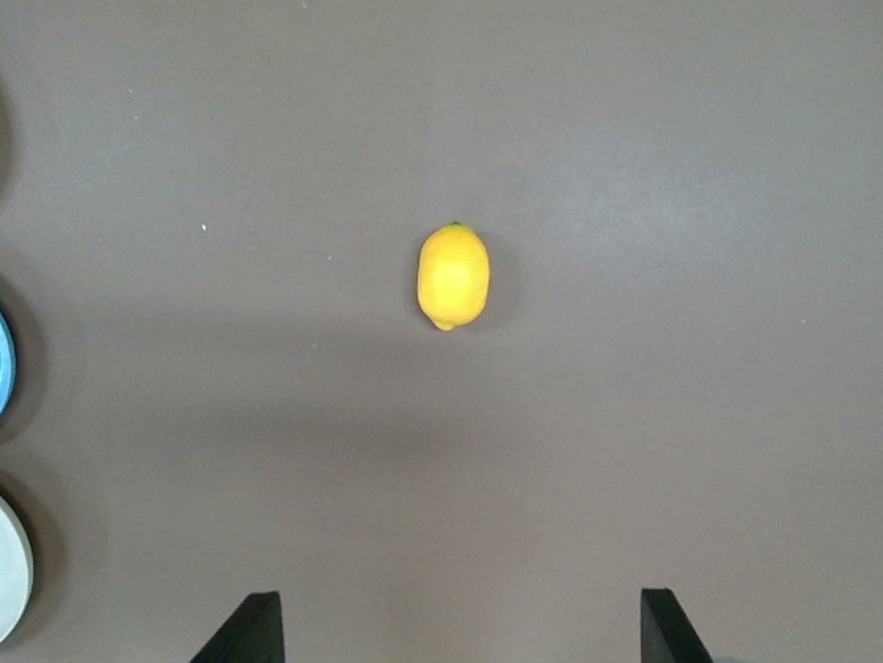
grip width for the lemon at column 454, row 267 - 6.0 centimetres
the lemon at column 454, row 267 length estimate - 8.5 centimetres
